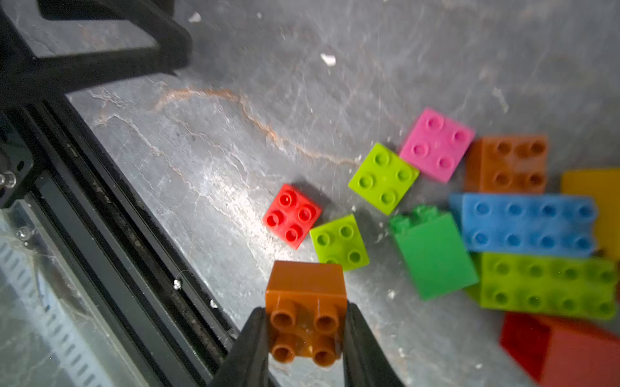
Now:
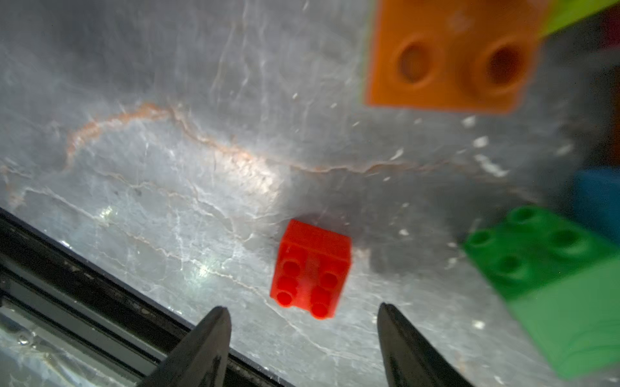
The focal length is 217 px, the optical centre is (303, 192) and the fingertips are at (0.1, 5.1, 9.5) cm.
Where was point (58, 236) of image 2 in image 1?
[114, 153]
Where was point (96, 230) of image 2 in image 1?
[147, 156]
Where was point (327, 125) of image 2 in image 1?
[324, 131]
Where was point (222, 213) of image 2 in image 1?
[243, 167]
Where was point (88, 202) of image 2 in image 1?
[154, 135]
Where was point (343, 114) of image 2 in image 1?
[334, 127]
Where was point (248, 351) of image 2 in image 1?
[216, 288]
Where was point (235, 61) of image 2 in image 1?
[285, 84]
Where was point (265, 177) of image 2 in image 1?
[279, 151]
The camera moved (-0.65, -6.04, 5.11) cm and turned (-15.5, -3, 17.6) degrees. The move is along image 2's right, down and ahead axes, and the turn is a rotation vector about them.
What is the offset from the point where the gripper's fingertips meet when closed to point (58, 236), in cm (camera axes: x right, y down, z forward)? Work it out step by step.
In image 1: (114, 153)
Lens distortion: small, but non-square pixels can throw off triangulation
Depth: about 14.4 cm
Right of the camera: about -16.4 cm
Down from the camera: about 2.8 cm
From the fingertips = (right, down, depth) - fingertips = (-16.4, 2.8, 14.4) - (0.1, 5.1, 9.5) = (-16.5, -2.3, 4.9) cm
If I closed now, would that point be between the fingertips? no
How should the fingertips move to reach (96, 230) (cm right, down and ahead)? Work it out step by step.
In image 1: (147, 156)
Lens distortion: small
Without the rotation = (147, 156) rotated by (15.5, 3, -17.6) degrees = (143, 145)
Shift in y = 145 - 230 = -85 px
Pixels from centre = 145 - 192 = -47 px
Depth = (focal length * move down - pixels from centre * move ahead) / shift = (217 * (-6.04) - (-47) * 5.11) / (-85) = (-1310.68 - (-240.17)) / (-85) = -1070.51 / (-85) = 12.6 cm
Right of the camera = (x - centre x) * depth / focal length = (96 - 303) * 12.6 / 217 = -12.0 cm
Down from the camera = (y - centre y) * depth / focal length = (230 - 192) * 12.6 / 217 = 2.2 cm
From the fingertips = (right, down, depth) - fingertips = (-12.0, 2.2, 12.6) - (0.1, 5.1, 9.5) = (-12.1, -2.9, 3.1) cm
If I closed now, would that point be between the fingertips? no
